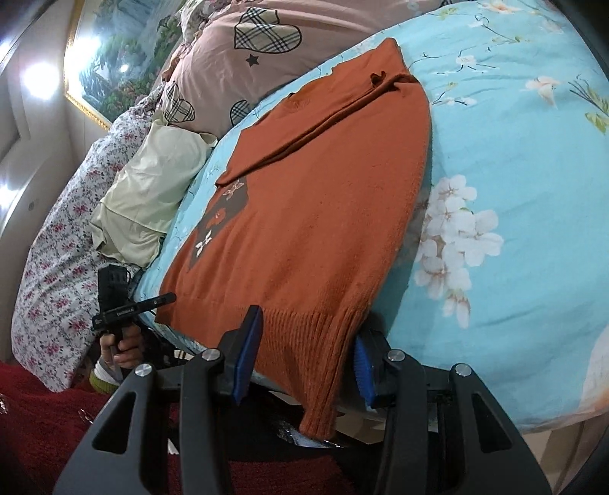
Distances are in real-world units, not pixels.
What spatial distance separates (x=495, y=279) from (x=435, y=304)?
0.032 metres

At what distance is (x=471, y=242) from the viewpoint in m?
0.091

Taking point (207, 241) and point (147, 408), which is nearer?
point (147, 408)

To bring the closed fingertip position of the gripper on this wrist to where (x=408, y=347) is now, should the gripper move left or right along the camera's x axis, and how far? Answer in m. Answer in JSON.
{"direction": "right", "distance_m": 0.048}

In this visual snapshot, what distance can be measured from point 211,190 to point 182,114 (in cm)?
47.8

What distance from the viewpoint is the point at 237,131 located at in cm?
69.7

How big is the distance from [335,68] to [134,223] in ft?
2.453

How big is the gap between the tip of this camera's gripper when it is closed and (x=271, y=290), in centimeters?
5.2

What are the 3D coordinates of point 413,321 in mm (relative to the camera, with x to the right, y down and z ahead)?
(53, 33, 98)

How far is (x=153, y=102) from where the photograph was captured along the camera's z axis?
76.5cm

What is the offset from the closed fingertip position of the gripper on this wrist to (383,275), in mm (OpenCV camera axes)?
(38, -25, -23)

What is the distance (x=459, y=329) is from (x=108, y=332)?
1.533ft

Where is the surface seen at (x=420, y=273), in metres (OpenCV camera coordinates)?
(0.060, 0.012, 0.107)

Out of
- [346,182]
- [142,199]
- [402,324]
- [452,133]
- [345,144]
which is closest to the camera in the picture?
[402,324]

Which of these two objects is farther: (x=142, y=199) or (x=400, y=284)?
(x=142, y=199)

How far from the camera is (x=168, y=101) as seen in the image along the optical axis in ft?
2.302

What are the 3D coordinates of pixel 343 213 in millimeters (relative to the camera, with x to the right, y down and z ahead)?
(30, -26, 163)

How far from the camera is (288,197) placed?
0.813 ft

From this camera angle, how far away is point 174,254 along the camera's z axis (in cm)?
53.2

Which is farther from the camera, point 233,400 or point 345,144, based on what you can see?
point 345,144

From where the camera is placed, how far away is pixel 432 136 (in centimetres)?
14.7

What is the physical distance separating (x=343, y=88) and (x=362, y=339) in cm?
41.0

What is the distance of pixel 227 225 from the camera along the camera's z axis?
34.4 centimetres

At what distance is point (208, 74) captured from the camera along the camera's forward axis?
0.569 meters

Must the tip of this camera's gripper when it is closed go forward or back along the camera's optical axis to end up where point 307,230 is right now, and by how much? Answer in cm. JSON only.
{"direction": "forward", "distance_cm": 5.8}

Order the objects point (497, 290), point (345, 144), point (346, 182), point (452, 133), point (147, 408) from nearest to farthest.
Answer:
point (147, 408) → point (497, 290) → point (452, 133) → point (346, 182) → point (345, 144)
